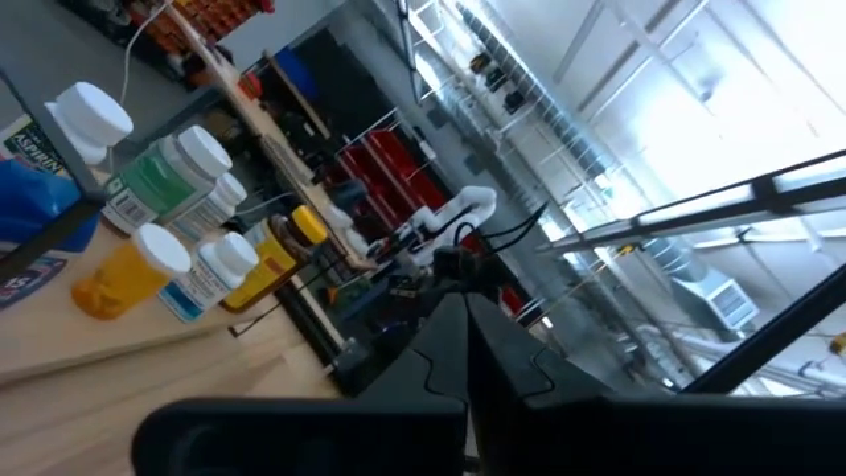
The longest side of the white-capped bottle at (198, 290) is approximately 90 millimetres.
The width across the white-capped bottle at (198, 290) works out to 41 millimetres.
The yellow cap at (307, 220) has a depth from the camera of 484 millimetres.
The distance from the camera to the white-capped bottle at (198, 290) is 385 millimetres.
